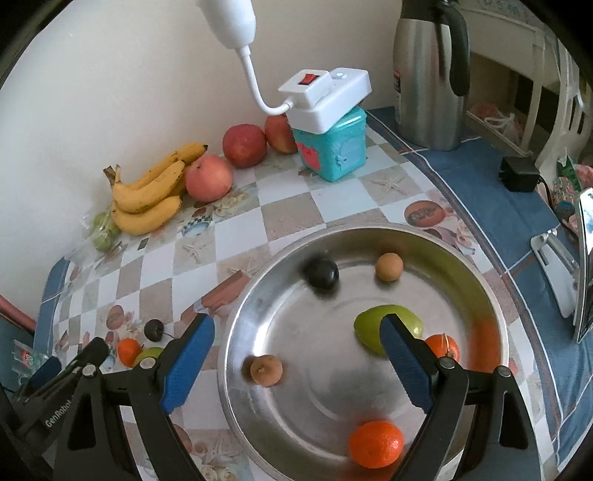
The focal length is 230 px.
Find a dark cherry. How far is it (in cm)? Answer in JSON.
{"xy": [321, 275], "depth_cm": 19.6}
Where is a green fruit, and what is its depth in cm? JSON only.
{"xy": [371, 326], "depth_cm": 15.6}
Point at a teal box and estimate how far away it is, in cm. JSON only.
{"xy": [339, 148], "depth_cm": 24.3}
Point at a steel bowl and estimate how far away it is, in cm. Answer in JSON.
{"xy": [478, 289], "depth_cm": 14.2}
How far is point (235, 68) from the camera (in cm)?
28.4
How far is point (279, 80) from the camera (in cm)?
31.9
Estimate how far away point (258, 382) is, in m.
0.161
